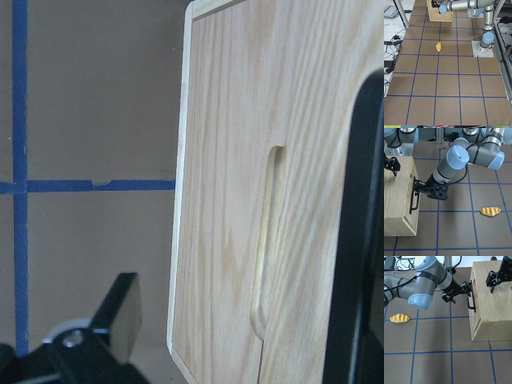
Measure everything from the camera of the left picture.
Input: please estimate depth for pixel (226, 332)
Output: approximately 277 mm
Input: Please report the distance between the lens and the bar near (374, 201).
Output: approximately 123 mm
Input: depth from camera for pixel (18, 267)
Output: approximately 329 mm
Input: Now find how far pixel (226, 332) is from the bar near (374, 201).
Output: approximately 187 mm
